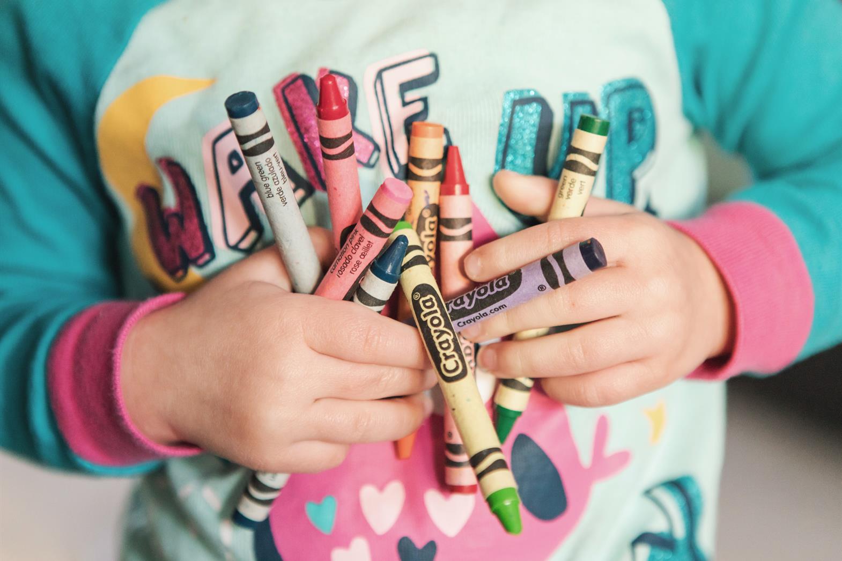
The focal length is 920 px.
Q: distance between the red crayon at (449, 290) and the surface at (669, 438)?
10.3 centimeters.
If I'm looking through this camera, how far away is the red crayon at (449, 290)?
24.6 centimeters.
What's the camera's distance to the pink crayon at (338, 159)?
22.1 centimeters.
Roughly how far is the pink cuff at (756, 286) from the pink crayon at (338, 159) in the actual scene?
13.6 centimeters.
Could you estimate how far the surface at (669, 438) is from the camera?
29.9 centimeters.
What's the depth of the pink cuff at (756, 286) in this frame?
27.5 centimeters.
